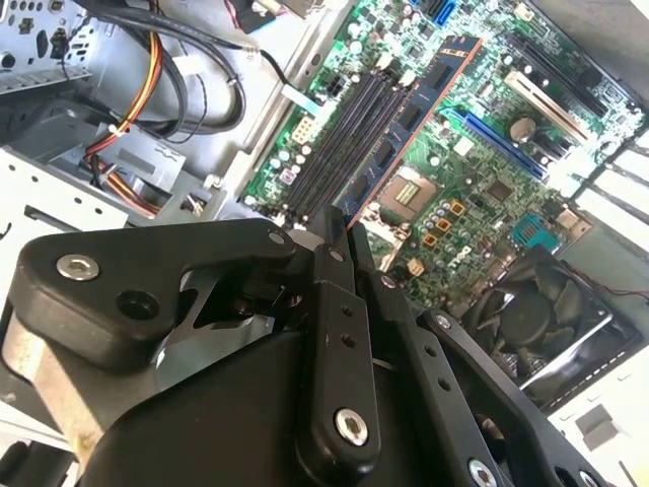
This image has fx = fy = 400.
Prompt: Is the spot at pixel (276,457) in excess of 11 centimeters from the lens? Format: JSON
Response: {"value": false}

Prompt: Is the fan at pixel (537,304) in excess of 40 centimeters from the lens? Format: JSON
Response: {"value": false}

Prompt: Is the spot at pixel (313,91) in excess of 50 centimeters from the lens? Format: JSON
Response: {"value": false}

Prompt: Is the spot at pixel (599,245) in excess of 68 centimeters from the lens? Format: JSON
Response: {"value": false}

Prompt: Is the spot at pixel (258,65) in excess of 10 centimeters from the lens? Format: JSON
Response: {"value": true}

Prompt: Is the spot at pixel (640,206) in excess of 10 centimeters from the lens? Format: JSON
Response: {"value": true}

